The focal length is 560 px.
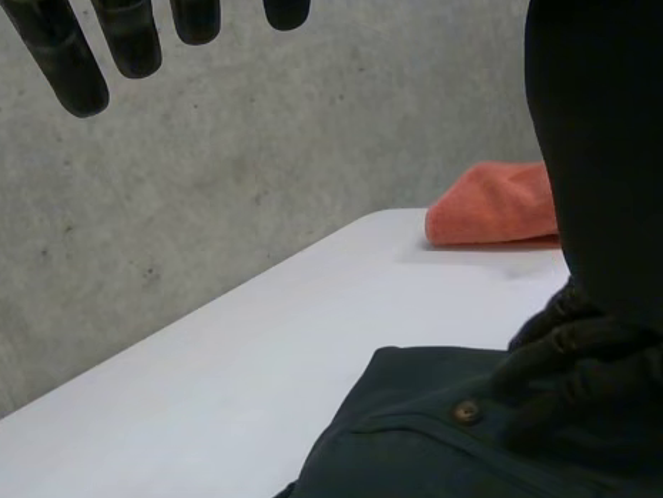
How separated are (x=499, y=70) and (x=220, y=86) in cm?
78.5

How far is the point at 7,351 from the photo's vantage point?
0.608m

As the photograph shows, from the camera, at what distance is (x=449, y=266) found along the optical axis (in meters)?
0.658

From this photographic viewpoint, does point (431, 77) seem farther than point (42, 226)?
Yes

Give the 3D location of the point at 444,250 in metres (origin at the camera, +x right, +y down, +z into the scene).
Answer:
(0.141, 0.001, 0.712)

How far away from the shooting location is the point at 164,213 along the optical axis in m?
0.735

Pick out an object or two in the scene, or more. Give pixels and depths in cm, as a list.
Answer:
- orange cloth [495,207]: 65.2 cm

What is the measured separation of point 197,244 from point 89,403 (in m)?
0.265

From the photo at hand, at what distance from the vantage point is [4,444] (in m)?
0.542

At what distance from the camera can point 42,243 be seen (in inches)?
24.74

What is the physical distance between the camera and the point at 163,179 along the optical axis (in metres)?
0.731

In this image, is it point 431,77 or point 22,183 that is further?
point 431,77

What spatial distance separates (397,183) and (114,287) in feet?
1.879

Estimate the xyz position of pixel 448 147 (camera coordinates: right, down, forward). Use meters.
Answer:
(0.243, -0.213, 1.180)

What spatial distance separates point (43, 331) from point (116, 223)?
15.4cm

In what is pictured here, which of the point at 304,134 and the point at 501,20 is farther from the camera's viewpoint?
the point at 501,20

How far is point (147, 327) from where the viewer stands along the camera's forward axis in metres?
0.723

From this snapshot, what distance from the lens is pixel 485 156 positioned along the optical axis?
4.213 feet
